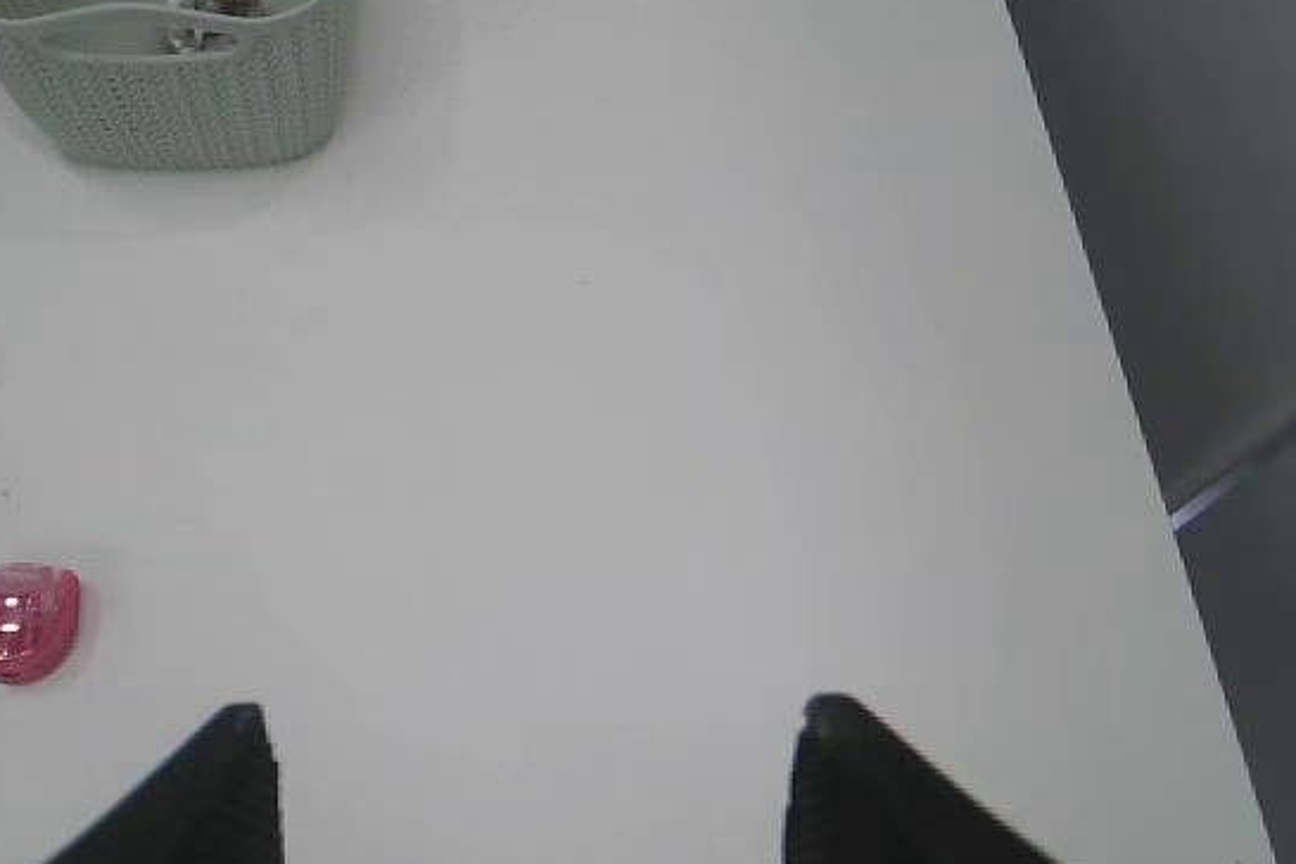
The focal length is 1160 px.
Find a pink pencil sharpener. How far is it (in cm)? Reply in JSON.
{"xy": [17, 623], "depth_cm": 39.7}
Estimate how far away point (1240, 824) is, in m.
0.409
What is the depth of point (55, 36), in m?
0.443
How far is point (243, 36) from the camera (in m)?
0.423
